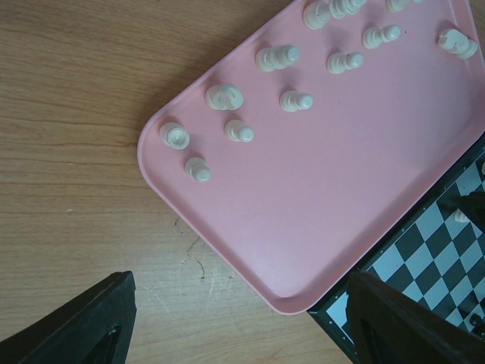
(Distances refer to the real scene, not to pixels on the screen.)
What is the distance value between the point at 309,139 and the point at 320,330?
0.201m

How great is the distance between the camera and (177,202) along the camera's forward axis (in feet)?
0.711

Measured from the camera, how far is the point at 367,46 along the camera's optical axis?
9.54 inches

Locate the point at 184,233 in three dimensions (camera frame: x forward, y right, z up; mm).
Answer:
(228, -43, -38)

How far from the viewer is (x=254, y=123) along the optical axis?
0.738 ft

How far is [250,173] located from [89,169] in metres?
0.114

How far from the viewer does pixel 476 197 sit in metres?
0.276

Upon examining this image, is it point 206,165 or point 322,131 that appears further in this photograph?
point 322,131

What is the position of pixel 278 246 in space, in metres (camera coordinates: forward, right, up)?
(0.261, 0.034, -0.055)

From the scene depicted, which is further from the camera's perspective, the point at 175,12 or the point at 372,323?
the point at 175,12

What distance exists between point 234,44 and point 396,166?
19.4cm

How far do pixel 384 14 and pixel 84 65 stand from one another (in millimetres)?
234

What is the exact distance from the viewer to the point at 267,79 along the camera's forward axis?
220mm

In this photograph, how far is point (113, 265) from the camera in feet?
0.701

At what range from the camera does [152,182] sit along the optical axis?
197 mm

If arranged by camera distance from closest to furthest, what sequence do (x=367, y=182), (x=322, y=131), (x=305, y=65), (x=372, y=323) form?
(x=372, y=323) < (x=305, y=65) < (x=322, y=131) < (x=367, y=182)

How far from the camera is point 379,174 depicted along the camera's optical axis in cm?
28.3
